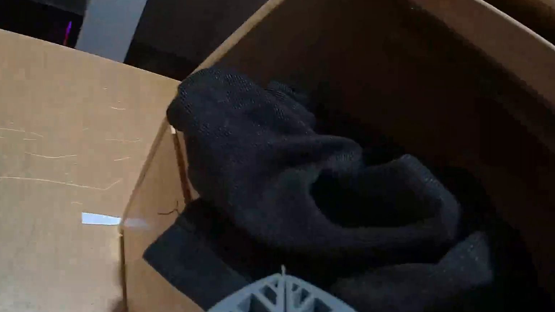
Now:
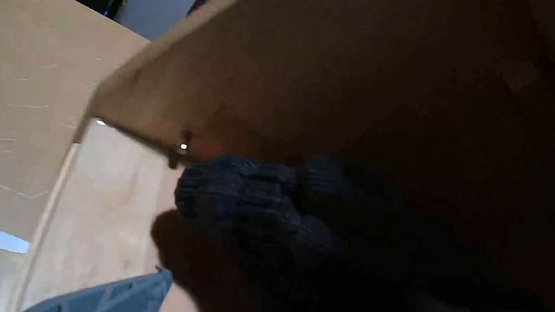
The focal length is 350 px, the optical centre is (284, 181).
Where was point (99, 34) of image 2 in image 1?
[99, 70]
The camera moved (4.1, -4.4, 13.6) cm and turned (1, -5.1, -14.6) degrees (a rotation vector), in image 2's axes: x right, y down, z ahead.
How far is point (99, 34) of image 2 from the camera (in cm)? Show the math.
Same point in image 1: (99, 70)
Lens distortion: too large to triangulate
Estimated depth ≈ 42.9 cm
